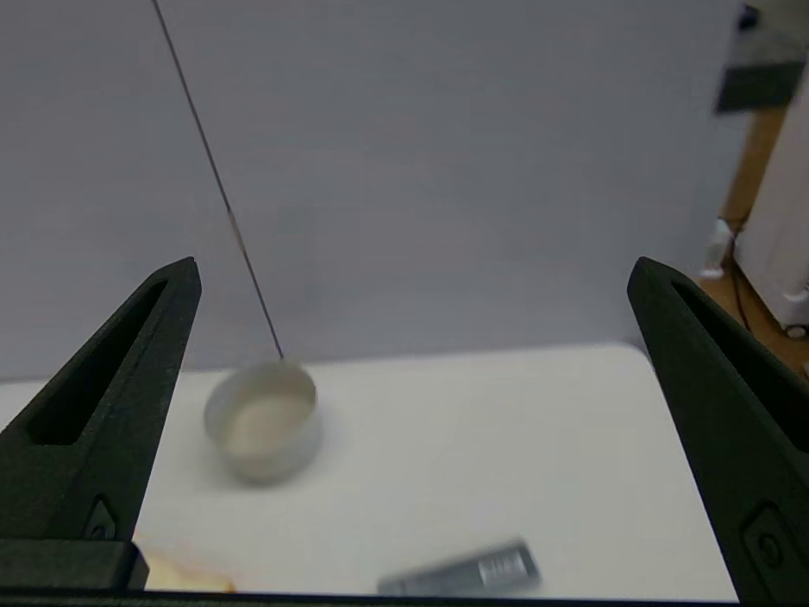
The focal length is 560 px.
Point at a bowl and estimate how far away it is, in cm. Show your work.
Pixel: (264, 421)
Edges: (252, 364), (274, 482)
Apparent size = sqrt((274 - 252)^2 + (482 - 364)^2) = 120 px
Physical size: about 12.3 cm
Distance from the camera = focal length * physical size / apparent size = 560 * 12.3 / 120 = 57.4 cm
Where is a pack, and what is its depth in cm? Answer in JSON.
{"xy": [465, 572], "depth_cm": 43.6}
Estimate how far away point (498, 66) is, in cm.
41.7
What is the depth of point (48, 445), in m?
0.077
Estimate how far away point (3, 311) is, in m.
0.598
